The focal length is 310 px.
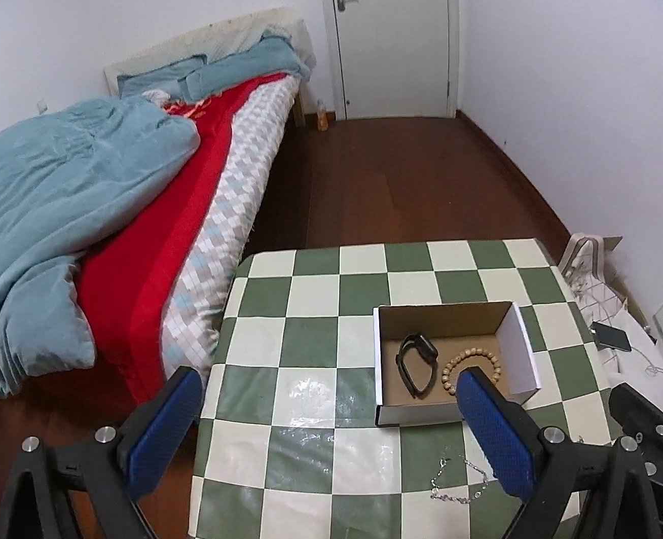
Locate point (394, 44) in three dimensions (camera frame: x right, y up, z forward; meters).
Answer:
(0.438, 1.563, 1.721)

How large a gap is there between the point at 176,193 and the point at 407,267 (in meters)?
0.54

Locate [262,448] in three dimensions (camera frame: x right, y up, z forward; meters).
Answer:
(-0.080, -0.208, 0.314)

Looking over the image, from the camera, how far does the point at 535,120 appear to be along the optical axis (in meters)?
1.13

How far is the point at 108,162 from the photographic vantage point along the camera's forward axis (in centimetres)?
60.5

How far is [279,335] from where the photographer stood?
42.3 centimetres

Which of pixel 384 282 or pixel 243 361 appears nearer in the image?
pixel 243 361

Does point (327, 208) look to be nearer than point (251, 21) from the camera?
Yes

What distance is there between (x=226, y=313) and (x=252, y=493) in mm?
270

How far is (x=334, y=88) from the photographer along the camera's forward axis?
1981 mm

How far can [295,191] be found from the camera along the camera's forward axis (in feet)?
4.92

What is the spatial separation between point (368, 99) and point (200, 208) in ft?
6.25

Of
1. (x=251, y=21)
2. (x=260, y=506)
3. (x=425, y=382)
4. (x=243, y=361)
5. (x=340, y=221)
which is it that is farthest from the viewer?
(x=251, y=21)

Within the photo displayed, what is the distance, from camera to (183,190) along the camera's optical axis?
0.65 meters

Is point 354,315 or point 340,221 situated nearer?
point 354,315

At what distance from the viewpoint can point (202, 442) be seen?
0.32 m

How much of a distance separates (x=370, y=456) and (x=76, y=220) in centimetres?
64.9

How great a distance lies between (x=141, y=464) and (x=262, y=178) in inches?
32.31

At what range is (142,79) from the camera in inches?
65.08

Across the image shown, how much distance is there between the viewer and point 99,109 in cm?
88.2

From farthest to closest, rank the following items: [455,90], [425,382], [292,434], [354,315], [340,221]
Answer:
[455,90], [340,221], [354,315], [425,382], [292,434]

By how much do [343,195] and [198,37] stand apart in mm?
1602

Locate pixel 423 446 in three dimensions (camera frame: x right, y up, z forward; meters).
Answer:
(0.105, -0.199, 0.299)
